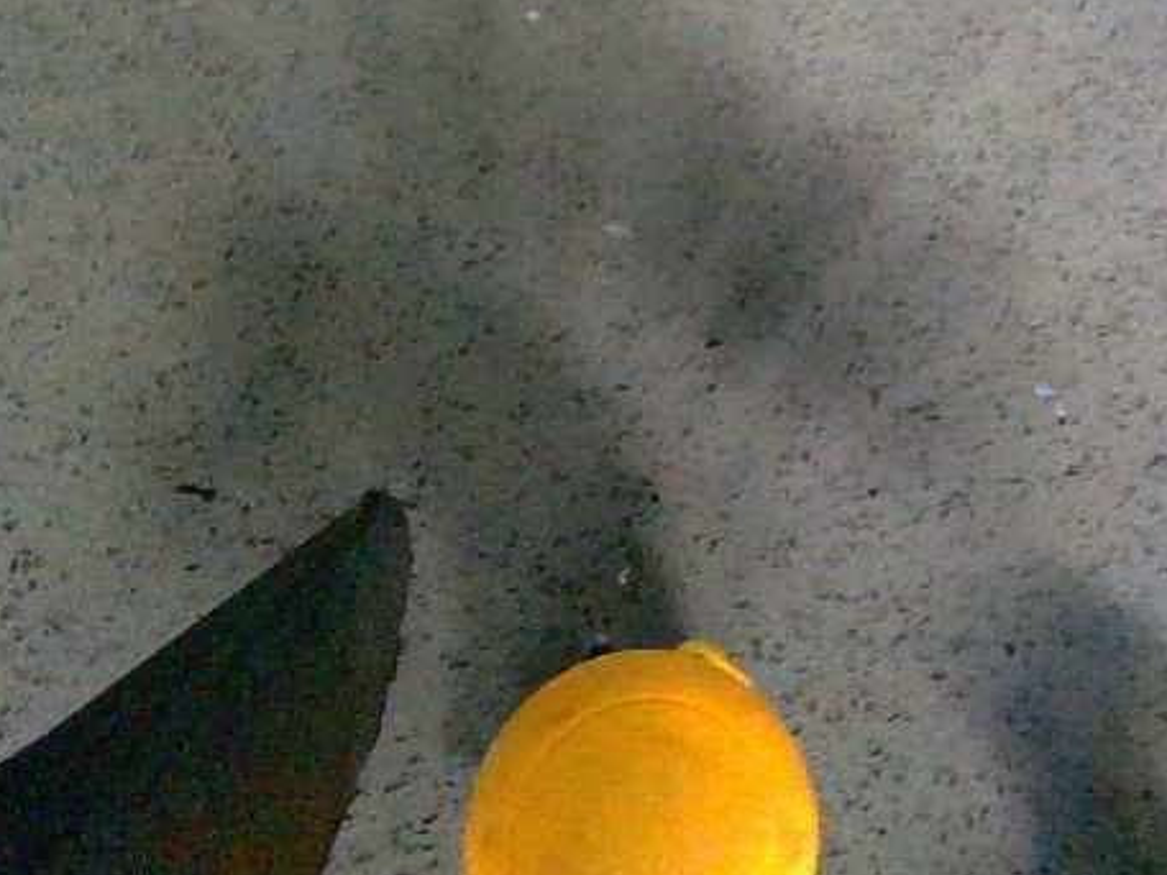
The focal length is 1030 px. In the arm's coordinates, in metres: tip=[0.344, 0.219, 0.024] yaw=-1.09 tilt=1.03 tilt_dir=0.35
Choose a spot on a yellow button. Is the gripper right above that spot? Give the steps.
Yellow button: pixel (643, 784)
Spot straight below the gripper: (658, 671)
Gap right in the image ≈ -0.014 m
Gap up in the image ≈ -0.022 m
Image right, in the arm's axes = (cos(yaw), sin(yaw)) = (cos(-1.09), sin(-1.09)) = (0.462, -0.887)
Image up, in the arm's axes = (-sin(yaw), cos(yaw)) = (0.887, 0.462)
Move = gap right × image right + gap up × image up = -0.014 × (0.462, -0.887) + (-0.022) × (0.887, 0.462) = (-0.026, 0.002) m
Goal = tip + move = (0.344, 0.219) + (-0.026, 0.002) = (0.318, 0.221) m
Distance to move = √((-0.026)² + 0.002²) = 0.026 m
Lined up (within 0.02 m)? 0.026 ≥ 0.02, so no
